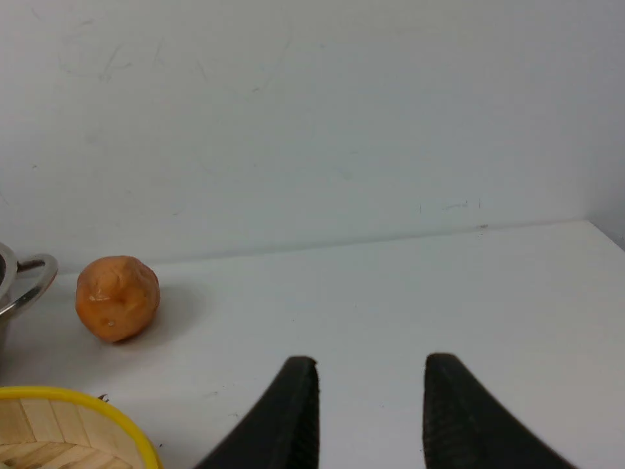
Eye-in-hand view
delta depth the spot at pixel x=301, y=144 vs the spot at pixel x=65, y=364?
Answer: 107 mm farther.
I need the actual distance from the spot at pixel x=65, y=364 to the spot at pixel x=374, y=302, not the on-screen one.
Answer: I get 243 mm.
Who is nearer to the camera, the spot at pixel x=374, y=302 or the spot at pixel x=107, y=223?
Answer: The spot at pixel x=374, y=302 is closest.
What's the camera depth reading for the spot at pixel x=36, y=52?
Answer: Roughly 522 mm.
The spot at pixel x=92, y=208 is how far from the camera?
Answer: That's 587 mm.
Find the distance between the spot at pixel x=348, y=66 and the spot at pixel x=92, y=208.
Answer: Roughly 280 mm in a straight line.
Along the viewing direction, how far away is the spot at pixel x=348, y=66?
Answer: Its depth is about 536 mm.
